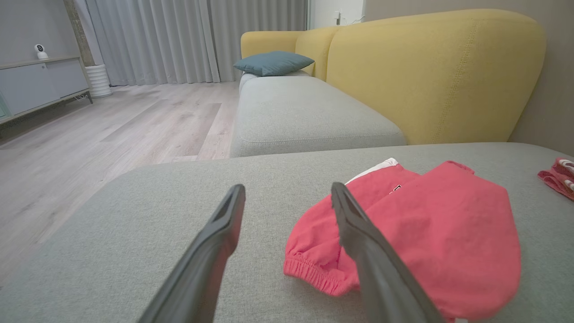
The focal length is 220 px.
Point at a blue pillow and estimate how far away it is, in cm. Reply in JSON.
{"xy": [273, 62], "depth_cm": 161.3}
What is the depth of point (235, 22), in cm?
316.5
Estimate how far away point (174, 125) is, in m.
1.743
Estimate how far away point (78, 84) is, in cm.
219.8
